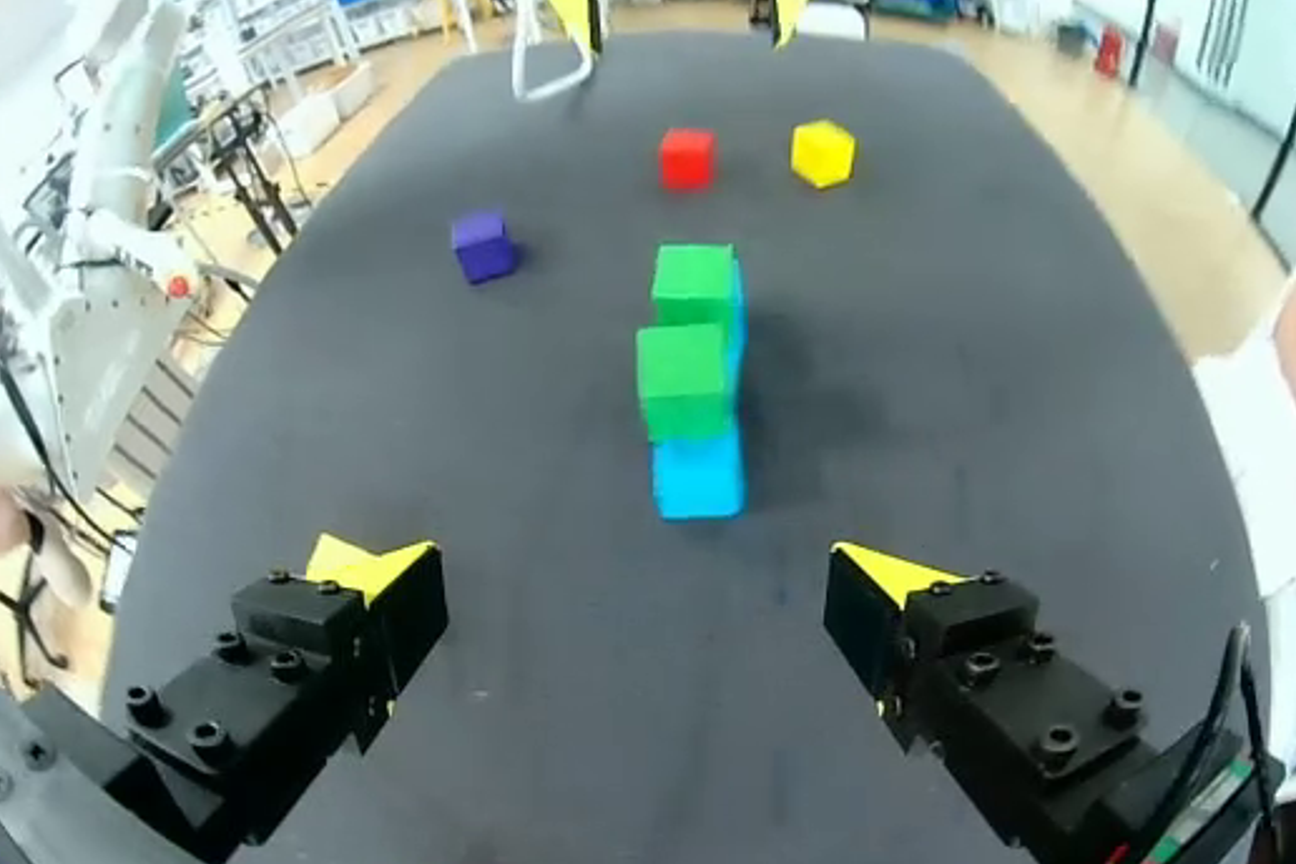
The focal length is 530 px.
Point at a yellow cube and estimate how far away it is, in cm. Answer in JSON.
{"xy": [825, 146], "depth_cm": 31.5}
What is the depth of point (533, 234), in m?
0.33
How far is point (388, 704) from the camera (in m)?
0.07
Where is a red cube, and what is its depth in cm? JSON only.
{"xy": [691, 146], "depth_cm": 32.2}
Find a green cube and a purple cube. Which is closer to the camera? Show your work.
Green cube: pixel (684, 383), depth ~ 17.3 cm
Purple cube: pixel (483, 247), depth ~ 28.6 cm
Compare the depths: 17.3 < 28.6
Closer to the camera: green cube
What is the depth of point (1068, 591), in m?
0.16
